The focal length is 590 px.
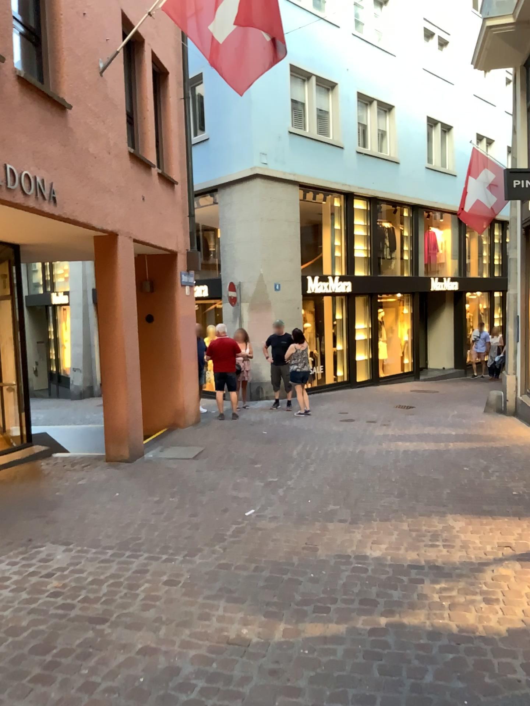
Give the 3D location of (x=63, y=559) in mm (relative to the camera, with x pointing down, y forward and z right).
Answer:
(1281, 3518, -1195)

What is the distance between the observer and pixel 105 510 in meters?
4.61

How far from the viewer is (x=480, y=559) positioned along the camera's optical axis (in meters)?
3.52

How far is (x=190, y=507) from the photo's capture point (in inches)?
187

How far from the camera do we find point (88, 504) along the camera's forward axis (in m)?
4.73

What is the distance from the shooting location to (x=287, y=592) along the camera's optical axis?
3.11m

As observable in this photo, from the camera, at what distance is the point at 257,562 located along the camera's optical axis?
11.7 feet

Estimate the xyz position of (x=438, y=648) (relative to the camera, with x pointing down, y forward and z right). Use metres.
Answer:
(1.29, 2.50, 0.74)

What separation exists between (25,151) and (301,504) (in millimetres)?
3582

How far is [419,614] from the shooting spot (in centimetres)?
282

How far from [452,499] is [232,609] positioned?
258cm

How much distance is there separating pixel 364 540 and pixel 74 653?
2.08 m

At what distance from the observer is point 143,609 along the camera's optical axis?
9.46 ft

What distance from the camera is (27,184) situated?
183 inches

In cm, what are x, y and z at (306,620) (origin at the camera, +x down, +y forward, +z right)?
(130, 279, 20)
